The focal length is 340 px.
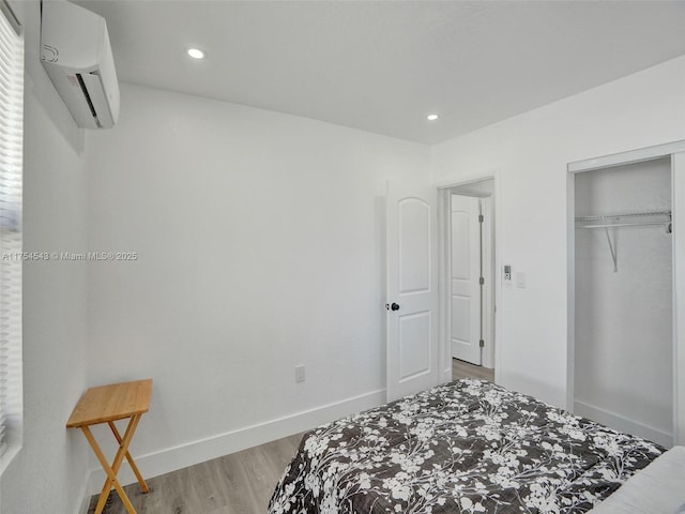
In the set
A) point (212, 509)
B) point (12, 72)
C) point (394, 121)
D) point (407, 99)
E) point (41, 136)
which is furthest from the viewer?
point (394, 121)

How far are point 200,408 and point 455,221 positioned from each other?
357 cm

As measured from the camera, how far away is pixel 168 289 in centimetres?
229

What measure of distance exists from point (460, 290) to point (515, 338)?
1659 mm

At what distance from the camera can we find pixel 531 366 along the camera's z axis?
2.68m

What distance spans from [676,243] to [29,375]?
3109 millimetres

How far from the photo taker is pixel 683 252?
195 cm

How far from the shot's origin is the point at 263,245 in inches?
103

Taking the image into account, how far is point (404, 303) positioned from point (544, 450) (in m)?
1.74

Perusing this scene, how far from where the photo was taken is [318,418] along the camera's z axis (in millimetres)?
2861

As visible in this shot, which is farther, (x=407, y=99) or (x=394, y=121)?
(x=394, y=121)

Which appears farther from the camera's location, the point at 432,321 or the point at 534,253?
the point at 432,321

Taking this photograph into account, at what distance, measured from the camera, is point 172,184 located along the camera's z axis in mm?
2303

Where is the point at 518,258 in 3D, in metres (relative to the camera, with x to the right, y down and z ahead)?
(1.42, 0.01, 2.77)

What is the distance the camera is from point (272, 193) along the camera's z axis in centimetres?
267

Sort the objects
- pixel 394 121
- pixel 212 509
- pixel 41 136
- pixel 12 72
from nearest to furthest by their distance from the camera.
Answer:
pixel 12 72 → pixel 41 136 → pixel 212 509 → pixel 394 121

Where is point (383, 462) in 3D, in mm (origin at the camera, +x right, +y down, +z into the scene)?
(169, 839, 1409)

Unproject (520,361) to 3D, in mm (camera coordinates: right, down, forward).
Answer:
(1425, 834, 2752)

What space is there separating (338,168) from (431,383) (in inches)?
89.2

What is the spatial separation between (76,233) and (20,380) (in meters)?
1.04

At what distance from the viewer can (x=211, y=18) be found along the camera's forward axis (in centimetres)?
161

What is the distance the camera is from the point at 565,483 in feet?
4.22
